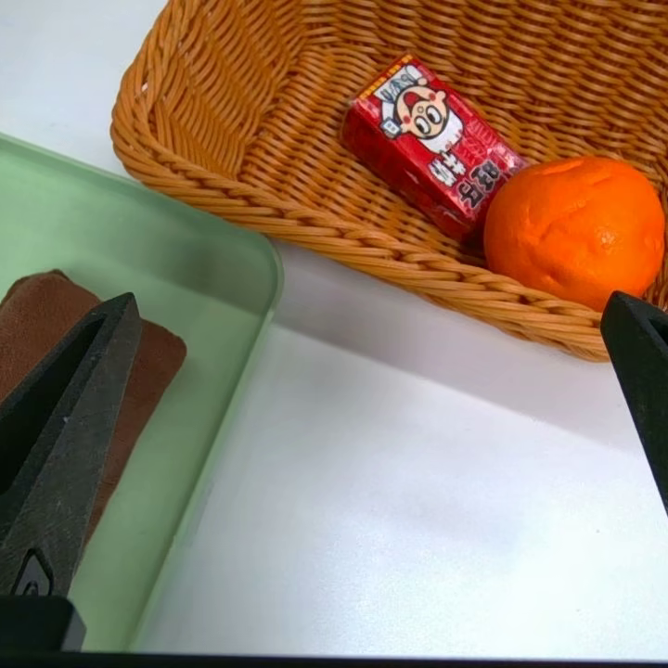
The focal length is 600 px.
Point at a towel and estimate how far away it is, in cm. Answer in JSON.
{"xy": [49, 302], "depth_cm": 24.3}
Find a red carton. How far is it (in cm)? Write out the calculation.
Position in the image: (417, 133)
Opposite edges: (394, 189), (469, 106)
Span in pixels = sqrt((469 - 394)^2 + (189 - 106)^2) = 112 px
Actual span ≈ 5.6 cm
Distance = focal length * actual span / span in pixels = 600 * 5.6 / 112 = 30.0 cm
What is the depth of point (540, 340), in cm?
31.4
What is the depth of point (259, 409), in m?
0.299
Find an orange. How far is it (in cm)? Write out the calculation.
Position in the image: (573, 221)
Opposite edges: (494, 197), (662, 253)
Span in pixels = sqrt((662 - 494)^2 + (253 - 197)^2) = 177 px
Actual span ≈ 7.4 cm
Distance = focal length * actual span / span in pixels = 600 * 7.4 / 177 = 25.1 cm
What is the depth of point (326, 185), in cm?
32.6
